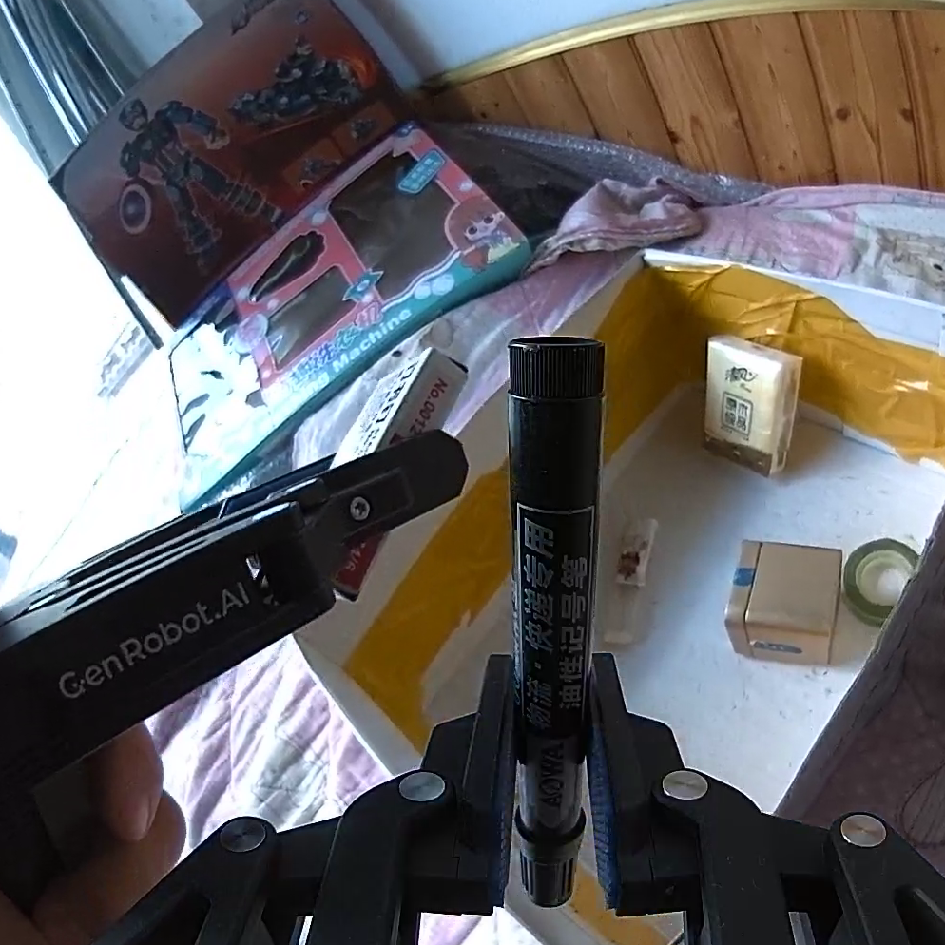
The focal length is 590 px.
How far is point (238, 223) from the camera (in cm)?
63.1
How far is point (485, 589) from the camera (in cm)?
35.6
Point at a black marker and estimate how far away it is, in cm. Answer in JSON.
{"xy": [552, 373], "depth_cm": 7.7}
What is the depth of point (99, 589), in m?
0.069
